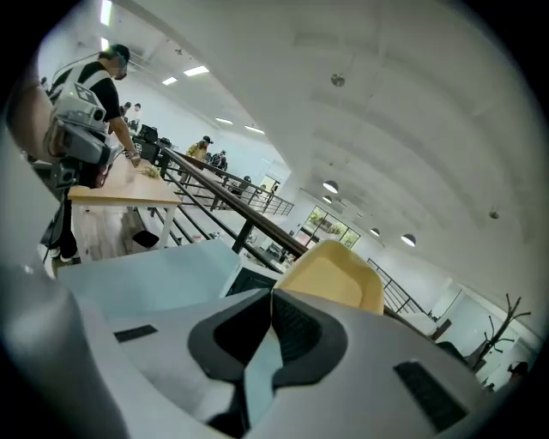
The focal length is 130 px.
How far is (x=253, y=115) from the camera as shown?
2029 mm

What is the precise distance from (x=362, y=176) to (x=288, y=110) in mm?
3527

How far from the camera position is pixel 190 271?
47.6 centimetres

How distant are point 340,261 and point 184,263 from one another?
59.3 centimetres

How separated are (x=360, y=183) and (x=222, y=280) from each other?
582.0cm

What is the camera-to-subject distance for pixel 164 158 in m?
1.196

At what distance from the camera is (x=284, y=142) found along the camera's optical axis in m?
3.305

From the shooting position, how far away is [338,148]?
3707mm

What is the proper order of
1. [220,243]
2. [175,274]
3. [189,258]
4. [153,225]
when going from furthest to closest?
[153,225] → [220,243] → [189,258] → [175,274]

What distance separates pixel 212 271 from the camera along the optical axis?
1.815 ft

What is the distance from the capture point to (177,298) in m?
0.343

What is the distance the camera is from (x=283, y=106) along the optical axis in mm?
2223

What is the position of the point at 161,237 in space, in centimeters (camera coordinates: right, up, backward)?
(-103.6, -13.3, -98.0)

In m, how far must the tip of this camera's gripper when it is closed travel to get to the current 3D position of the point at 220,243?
0.755

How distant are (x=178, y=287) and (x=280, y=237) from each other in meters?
0.571

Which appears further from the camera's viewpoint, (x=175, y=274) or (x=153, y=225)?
(x=153, y=225)

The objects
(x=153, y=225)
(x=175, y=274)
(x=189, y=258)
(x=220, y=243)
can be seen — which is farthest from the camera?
(x=153, y=225)

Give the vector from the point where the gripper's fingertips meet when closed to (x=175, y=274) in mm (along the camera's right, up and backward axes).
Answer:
(-377, -151, -310)

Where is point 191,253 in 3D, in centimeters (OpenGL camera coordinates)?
(-40.1, -15.0, -56.6)

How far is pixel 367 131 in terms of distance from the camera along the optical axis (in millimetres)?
2368

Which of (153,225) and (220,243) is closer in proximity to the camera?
(220,243)

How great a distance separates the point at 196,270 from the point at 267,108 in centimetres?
290.1

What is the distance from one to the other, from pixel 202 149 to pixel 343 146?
4.029 m

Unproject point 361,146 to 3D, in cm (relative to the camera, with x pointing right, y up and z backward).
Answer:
(248.2, 216.7, -294.2)

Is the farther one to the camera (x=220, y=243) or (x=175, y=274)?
(x=220, y=243)
